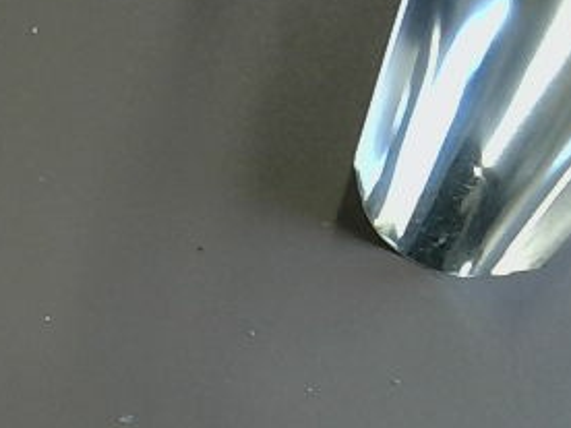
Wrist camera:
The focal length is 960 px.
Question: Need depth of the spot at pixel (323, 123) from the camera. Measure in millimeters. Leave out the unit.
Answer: 335

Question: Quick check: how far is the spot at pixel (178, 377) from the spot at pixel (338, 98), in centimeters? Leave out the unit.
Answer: 11.0

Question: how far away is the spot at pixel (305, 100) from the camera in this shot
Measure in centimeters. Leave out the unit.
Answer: 33.6

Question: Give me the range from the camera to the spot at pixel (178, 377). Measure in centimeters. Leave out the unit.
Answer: 31.4

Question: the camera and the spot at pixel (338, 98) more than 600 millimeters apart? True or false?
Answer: false

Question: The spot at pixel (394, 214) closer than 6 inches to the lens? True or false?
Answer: false

